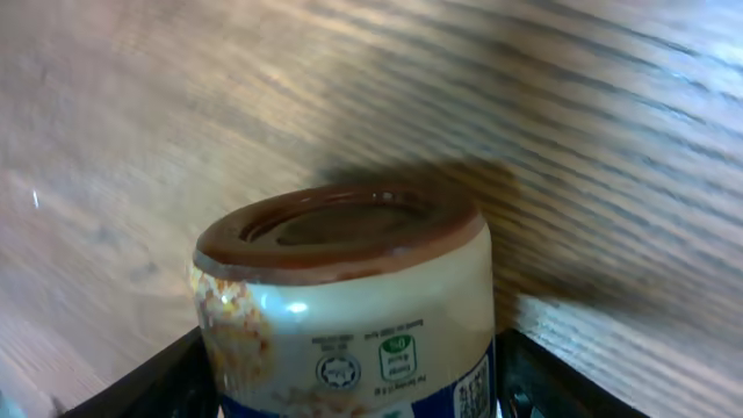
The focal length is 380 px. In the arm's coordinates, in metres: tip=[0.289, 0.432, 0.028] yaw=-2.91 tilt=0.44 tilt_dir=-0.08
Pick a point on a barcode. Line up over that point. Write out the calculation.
Barcode: at (475, 383)
Spot straight below the gripper: (411, 284)
Gap right in the picture ≈ 0.027 m
Gap up in the picture ≈ 0.006 m, after correcting for the viewing angle (in raw pixels, the point is below the landing spot)
Picture right, in the arm's axes = (cos(yaw), sin(yaw)) = (cos(-2.91), sin(-2.91)) = (-0.973, -0.230)
Picture up, in the arm's axes = (-sin(yaw), cos(yaw)) = (0.230, -0.973)
Move = gap right · picture right + gap up · picture up = 0.027 · (-0.973, -0.230) + 0.006 · (0.230, -0.973) = (-0.025, -0.012) m
Goal = tip + move = (0.289, 0.432) + (-0.025, -0.012) = (0.264, 0.420) m
Distance to move = √((-0.025)² + (-0.012)²) = 0.028 m
Lined up before moving (within 0.02 m)? 0.028 ≥ 0.02, so no
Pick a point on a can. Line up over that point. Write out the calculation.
Can: at (347, 303)
Spot straight below the gripper: (411, 284)
Gap right in the picture ≈ 0.008 m, after correcting for the viewing angle (in raw pixels, the point is left of the landing spot)
Gap up in the picture ≈ 0.028 m, after correcting for the viewing angle (in raw pixels, the point is below the landing spot)
Picture right, in the arm's axes = (cos(yaw), sin(yaw)) = (cos(-2.91), sin(-2.91)) = (-0.973, -0.230)
Picture up, in the arm's axes = (-sin(yaw), cos(yaw)) = (0.230, -0.973)
Move = gap right · picture right + gap up · picture up = 0.008 · (-0.973, -0.230) + 0.028 · (0.230, -0.973) = (-0.001, -0.029) m
Goal = tip + move = (0.289, 0.432) + (-0.001, -0.029) = (0.288, 0.403) m
Distance to move = √((-0.001)² + (-0.029)²) = 0.029 m
Lined up before moving (within 0.02 m)? 0.029 ≥ 0.02, so no
